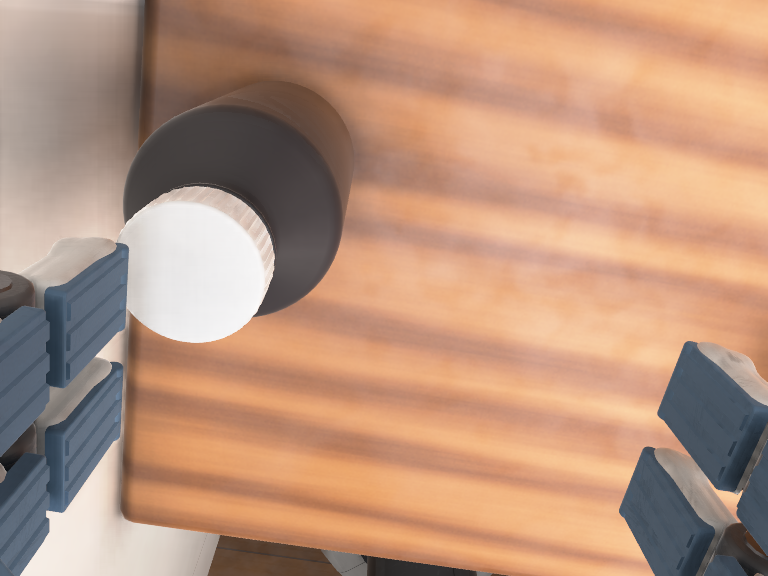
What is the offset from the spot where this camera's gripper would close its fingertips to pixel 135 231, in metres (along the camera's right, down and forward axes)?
(-0.062, -0.036, 0.007)

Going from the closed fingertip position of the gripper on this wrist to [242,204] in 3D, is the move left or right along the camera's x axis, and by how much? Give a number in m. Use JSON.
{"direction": "left", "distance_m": 0.039}

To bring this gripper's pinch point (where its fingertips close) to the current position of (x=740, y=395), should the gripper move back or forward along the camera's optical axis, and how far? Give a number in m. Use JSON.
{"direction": "back", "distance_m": 0.025}

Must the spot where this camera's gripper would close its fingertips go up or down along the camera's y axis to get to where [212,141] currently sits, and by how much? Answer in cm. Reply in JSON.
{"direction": "up", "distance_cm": 6.5}

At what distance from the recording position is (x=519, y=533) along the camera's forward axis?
39.2 centimetres

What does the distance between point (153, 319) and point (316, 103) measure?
0.446ft

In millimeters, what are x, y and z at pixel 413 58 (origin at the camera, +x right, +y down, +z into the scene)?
(13, -103, 293)

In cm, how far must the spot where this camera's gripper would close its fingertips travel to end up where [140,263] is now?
6.9

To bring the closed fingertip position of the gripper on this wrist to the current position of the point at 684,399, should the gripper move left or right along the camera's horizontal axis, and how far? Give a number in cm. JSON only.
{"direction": "right", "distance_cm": 6.2}

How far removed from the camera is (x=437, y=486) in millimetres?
379

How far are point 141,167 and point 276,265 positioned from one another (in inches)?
1.96

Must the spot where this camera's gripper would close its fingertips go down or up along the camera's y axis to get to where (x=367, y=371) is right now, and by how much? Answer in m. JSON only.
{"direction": "down", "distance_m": 0.022}

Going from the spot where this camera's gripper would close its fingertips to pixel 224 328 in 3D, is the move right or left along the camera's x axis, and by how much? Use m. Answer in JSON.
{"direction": "left", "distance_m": 0.043}

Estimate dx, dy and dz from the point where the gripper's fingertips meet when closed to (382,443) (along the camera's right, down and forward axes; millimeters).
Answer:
(-3, 65, 220)

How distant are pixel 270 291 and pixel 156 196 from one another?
4.3 cm

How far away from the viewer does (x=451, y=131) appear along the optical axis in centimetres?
30.5

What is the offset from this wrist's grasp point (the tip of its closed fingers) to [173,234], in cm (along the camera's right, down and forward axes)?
(-5.3, -3.5, 0.8)

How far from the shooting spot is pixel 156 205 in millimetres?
154

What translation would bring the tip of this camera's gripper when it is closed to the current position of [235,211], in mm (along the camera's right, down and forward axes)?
(-39, -41, 13)

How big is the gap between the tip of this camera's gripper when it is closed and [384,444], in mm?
229
